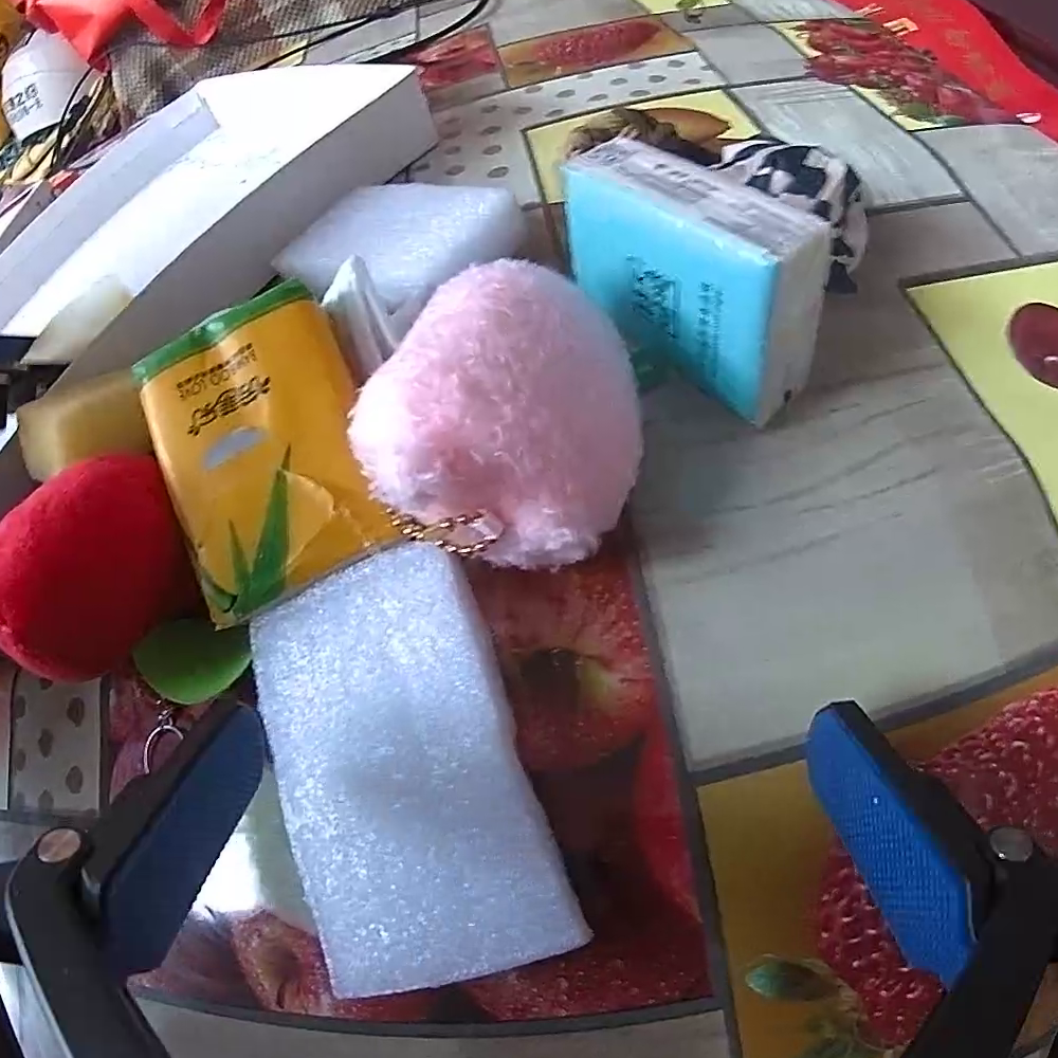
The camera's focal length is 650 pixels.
Comparing the yellow sponge with the pink plush, the nearer to the camera is the pink plush.
The estimated depth of the yellow tissue pack near (244, 399) from the camera is 13.8 centimeters.
A gripper closing on the pink plush needs an opening of about 5.5 centimeters.
From where the picture was taken, the red plush toy near (86, 566) is about 12.1 centimeters away.
distance from the yellow sponge near (79, 423) to the red plush toy near (86, 566) is roughly 6.0 centimeters
